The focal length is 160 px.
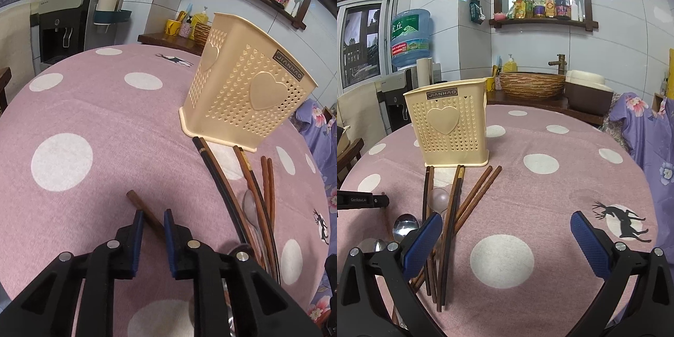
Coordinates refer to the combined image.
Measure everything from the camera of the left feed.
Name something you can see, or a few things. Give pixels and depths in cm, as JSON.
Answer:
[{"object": "single brown chopstick", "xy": [139, 204], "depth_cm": 13.3}, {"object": "cream perforated utensil holder", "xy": [244, 93], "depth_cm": 14.4}]

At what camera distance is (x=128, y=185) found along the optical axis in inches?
5.49

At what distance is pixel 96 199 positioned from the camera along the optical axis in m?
0.123

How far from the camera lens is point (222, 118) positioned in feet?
0.583

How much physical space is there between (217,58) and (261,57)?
44mm

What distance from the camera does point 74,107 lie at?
0.565ft

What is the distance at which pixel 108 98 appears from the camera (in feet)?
0.651

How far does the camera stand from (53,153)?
131mm

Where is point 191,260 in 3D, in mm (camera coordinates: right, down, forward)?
(12, 46, 70)

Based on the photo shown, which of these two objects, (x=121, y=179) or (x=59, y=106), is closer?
(x=121, y=179)

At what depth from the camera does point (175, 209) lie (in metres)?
0.141

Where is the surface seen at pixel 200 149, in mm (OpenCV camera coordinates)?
(38, -23, 186)

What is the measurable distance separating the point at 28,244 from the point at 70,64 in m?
0.341

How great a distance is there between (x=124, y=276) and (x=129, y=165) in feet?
0.346

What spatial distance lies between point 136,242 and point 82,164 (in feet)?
0.314

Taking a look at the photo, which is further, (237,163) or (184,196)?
(237,163)

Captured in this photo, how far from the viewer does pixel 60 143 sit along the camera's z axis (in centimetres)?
14.0
